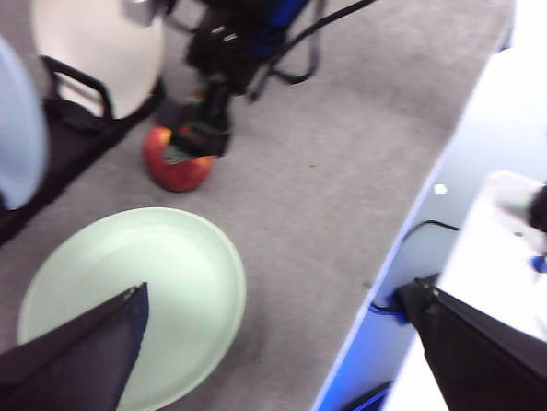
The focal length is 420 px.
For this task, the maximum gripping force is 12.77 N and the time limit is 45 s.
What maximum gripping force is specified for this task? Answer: 12.77 N
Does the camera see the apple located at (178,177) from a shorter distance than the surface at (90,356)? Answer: nope
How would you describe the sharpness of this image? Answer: Somewhat soft and blurry
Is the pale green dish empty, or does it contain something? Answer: It is empty
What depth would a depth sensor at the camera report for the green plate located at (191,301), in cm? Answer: 41.2 cm
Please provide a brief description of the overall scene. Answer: A pale green dish lies on a grey surface, with a red apple beside a dark robotic gripper above it. Light-coloured plates stand in a black rack at the left. A white and bluish area with dark cables occupies the right side, and dark gripper fingers appear at the bottom edge.
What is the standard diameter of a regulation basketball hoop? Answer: 18 inches (about 45.7 cm)
